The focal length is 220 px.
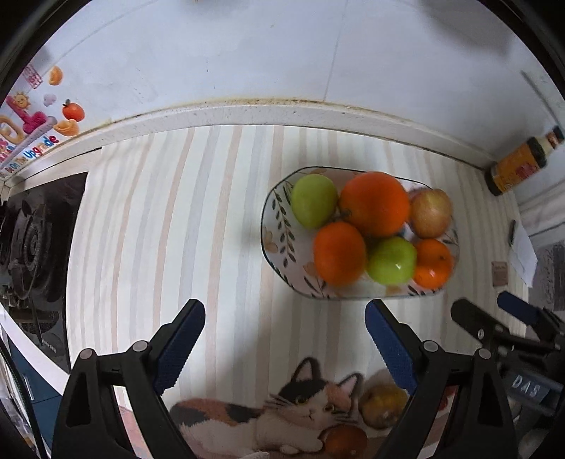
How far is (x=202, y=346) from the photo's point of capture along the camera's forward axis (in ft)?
0.73

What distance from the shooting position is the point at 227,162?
0.907 feet

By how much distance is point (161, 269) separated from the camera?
0.24m

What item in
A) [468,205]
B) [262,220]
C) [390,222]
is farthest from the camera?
[468,205]

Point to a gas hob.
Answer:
(32, 247)

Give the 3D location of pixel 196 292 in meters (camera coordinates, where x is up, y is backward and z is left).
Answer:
(-0.062, -0.237, 0.104)

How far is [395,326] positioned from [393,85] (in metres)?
0.29

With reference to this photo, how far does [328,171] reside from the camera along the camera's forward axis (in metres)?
0.25

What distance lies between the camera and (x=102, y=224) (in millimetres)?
251

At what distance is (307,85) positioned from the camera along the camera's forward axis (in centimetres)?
22.9

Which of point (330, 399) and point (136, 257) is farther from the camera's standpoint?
point (136, 257)

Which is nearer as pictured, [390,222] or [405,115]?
[390,222]

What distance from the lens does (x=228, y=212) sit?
26.0 centimetres

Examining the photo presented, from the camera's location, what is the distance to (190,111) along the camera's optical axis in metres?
0.26

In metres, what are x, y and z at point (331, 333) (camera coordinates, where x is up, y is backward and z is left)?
(-0.109, -0.230, -0.055)

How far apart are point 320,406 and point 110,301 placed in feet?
1.03

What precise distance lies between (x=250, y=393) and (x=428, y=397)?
23.3cm

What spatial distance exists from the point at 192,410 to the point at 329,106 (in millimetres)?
451
